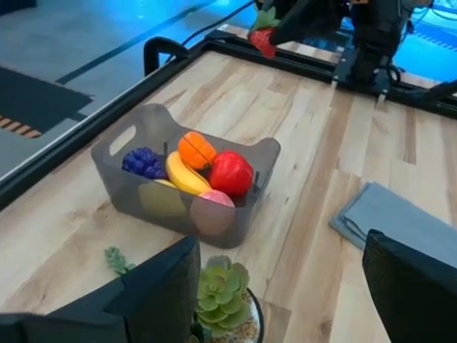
Input: Right or left: which way to slide the gripper toward the succulent at pixel (223, 295)?
Output: left
Input: In the approach direction, what's the distance between the fingertips and the succulent at pixel (223, 295) in cm?
Output: 13.1
Input: How big a vertical shift, in the tool frame, aims the gripper at the succulent at pixel (223, 295) in cm? Use signs: + is down.
Output: +11.9
